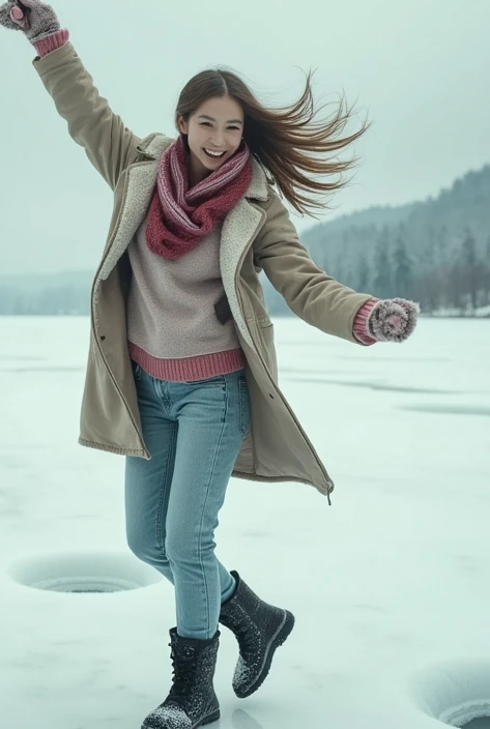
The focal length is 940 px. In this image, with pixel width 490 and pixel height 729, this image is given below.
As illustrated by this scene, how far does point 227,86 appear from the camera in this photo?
8.40 feet

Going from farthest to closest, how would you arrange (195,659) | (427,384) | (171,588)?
(427,384) > (171,588) > (195,659)

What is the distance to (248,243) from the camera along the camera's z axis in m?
2.43

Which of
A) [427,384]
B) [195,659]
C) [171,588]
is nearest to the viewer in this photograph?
[195,659]

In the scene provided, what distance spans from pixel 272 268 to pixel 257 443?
1.66ft

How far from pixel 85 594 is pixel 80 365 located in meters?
10.5

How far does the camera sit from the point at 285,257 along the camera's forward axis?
2551 mm

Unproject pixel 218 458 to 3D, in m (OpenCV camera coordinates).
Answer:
(-0.07, 0.25, 2.46)

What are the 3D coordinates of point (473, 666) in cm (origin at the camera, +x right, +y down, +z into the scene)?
(66, 87, 271)

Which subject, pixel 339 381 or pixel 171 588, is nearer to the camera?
pixel 171 588

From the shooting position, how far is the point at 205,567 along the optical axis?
2.46m

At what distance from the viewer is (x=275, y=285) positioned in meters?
2.59

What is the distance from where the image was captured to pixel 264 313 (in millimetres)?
2528

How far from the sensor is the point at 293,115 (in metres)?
2.68

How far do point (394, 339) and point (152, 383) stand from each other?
0.75 m

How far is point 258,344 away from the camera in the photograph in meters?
2.43

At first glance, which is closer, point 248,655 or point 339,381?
point 248,655

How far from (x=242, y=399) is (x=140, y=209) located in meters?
0.58

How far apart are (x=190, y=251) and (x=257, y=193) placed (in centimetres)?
25

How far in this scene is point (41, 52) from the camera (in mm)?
2667

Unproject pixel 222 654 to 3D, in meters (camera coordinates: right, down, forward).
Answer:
(-0.07, 0.91, 2.91)

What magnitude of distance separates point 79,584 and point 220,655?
0.88 m

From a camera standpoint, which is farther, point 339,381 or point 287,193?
point 339,381
